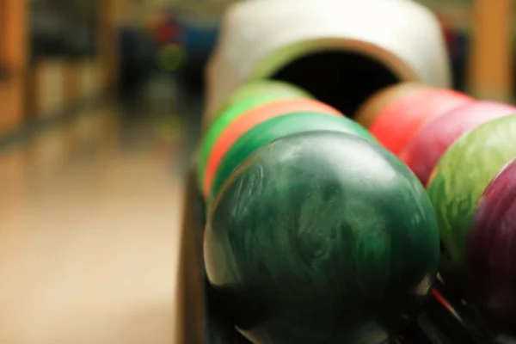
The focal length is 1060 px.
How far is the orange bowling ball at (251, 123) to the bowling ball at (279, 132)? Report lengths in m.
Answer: Roughly 0.12 meters.
